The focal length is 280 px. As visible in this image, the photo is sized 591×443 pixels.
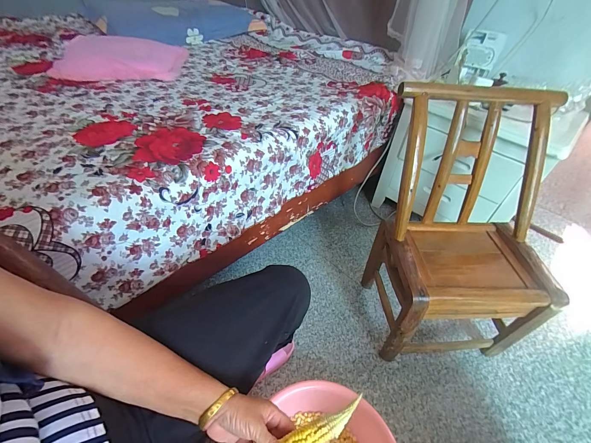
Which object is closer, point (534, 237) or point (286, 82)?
point (286, 82)

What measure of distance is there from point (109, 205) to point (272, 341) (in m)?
0.366

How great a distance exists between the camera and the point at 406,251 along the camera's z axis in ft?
2.224

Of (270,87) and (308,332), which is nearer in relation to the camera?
(308,332)

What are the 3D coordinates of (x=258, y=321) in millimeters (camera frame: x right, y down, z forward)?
(-57, 157, 434)

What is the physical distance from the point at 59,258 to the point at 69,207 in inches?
3.36

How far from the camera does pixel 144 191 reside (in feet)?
1.710

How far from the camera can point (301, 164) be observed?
0.788 m

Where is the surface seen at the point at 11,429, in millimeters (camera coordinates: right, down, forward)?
(-225, 165, 220)

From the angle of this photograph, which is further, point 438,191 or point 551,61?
point 551,61

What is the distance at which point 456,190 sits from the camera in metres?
1.004

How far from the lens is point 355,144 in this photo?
96.2 centimetres

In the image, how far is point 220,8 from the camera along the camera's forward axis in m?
1.482

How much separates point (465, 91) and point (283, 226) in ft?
1.947

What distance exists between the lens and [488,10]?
0.946 metres

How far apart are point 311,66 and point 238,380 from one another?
3.756 ft

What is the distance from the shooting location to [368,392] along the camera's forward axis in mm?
735

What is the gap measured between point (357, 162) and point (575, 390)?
3.031 feet

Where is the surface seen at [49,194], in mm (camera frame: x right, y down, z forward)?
(-426, -47, 481)

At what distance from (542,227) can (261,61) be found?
1.464 m

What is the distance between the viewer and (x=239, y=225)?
0.739 meters

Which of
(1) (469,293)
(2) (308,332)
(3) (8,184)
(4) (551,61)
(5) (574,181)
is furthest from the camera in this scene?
(5) (574,181)

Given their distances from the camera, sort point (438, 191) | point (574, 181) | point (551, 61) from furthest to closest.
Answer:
1. point (574, 181)
2. point (551, 61)
3. point (438, 191)
